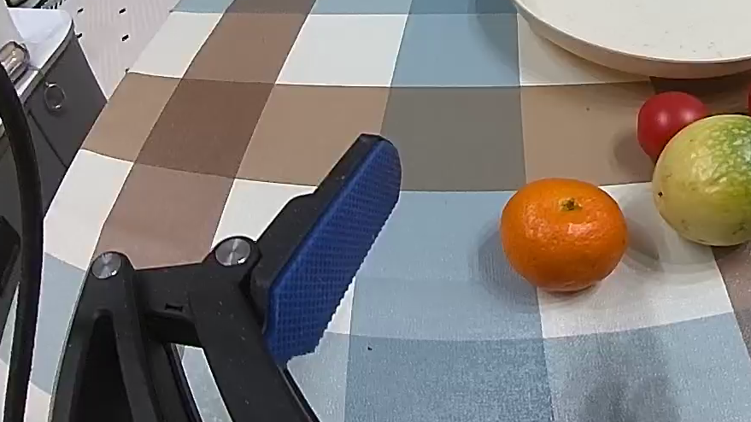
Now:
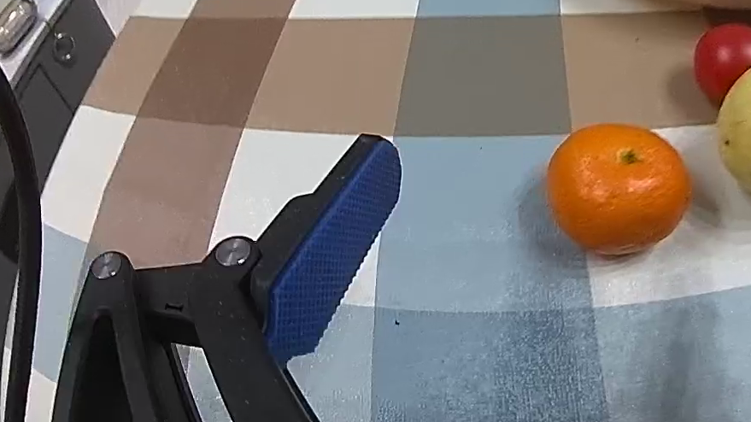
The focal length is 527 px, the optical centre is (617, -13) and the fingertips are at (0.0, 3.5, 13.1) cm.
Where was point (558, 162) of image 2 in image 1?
[509, 211]
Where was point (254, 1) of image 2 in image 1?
[243, 66]
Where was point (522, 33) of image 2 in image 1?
[485, 102]
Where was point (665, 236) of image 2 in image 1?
[605, 275]
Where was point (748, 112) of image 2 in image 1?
[675, 166]
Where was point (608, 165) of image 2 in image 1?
[551, 211]
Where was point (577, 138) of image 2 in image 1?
[526, 190]
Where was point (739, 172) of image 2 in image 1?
[672, 221]
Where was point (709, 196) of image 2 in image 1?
[648, 244]
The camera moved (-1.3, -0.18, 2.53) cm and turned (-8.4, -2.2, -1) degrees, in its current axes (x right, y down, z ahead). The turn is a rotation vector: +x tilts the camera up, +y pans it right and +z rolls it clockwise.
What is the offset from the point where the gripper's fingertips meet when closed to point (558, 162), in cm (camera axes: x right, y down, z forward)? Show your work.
Same point in image 1: (509, 211)
Lens distortion: too large to triangulate
Depth by eye ≈ 14.4 cm
Right of the camera ≈ -1.7 cm
Down from the camera ≈ 5.0 cm
From the fingertips = (right, down, depth) - fingertips = (-1.7, 5.0, 14.4) - (0.0, 3.5, 13.1) = (-1.7, 1.5, 1.3) cm
Between the fingers? no
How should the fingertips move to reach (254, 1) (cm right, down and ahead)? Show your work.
Same point in image 1: (243, 66)
Lens distortion: too large to triangulate
Depth by eye ≈ 21.9 cm
Right of the camera ≈ -18.3 cm
Down from the camera ≈ 0.7 cm
From the fingertips = (right, down, depth) - fingertips = (-18.3, 0.7, 21.9) - (0.0, 3.5, 13.1) = (-18.3, -2.8, 8.8) cm
Between the fingers? no
